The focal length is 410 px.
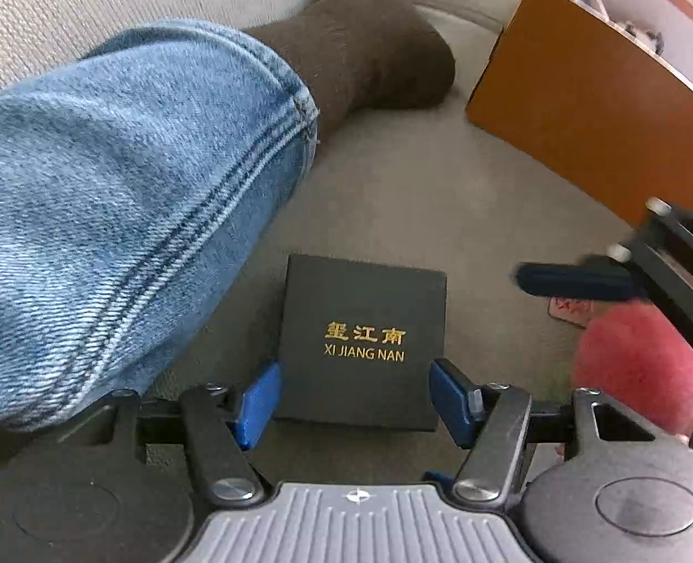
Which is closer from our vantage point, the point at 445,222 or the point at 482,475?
the point at 482,475

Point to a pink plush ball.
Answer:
[633, 360]

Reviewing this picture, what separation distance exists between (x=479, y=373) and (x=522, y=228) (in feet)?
0.310

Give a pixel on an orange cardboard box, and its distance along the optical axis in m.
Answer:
(633, 121), 0.179 m

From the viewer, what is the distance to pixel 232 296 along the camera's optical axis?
21.0 centimetres

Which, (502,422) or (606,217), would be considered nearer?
(502,422)

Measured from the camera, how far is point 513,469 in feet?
0.216

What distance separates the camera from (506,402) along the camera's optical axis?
0.091m

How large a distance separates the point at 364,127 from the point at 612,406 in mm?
221

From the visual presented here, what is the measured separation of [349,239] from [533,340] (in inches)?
4.64

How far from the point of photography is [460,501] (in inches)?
2.29

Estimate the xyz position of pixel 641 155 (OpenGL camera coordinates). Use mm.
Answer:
(176, 76, -194)

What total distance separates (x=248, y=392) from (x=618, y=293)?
161mm

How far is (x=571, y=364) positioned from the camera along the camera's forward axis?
8.39 inches

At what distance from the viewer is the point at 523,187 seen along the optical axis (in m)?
0.247

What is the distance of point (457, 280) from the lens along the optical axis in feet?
0.727

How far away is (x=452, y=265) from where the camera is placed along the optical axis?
22.5 cm

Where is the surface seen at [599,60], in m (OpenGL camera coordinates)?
(0.130, 0.115, -0.162)

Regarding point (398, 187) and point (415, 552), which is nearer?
point (415, 552)
